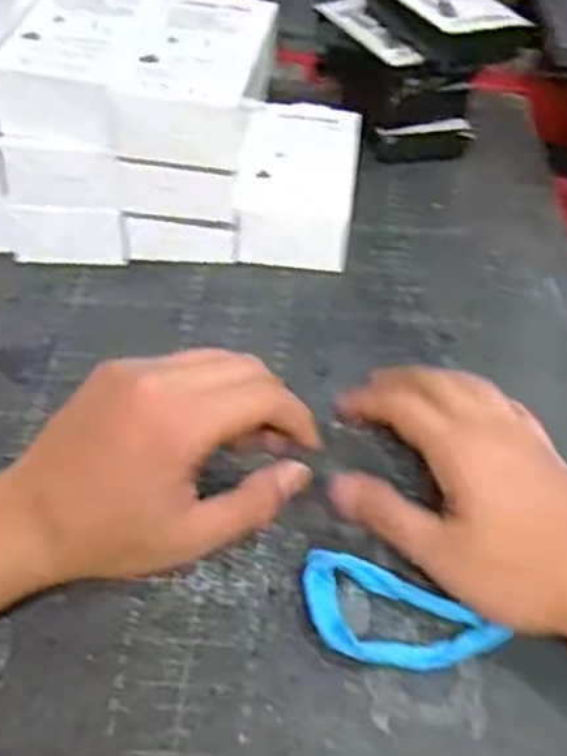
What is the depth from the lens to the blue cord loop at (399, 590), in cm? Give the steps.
Opposite edges: (305, 556), (502, 644)
Real span parallel to the image plane ≈ 9.3 cm
Span in the image = sqrt((502 - 305)^2 + (644 - 556)^2) = 216 px
Focal length ≈ 870 px
Distance from the camera = focal length * real span / span in the image = 870 * 9.3 / 216 = 37.5 cm
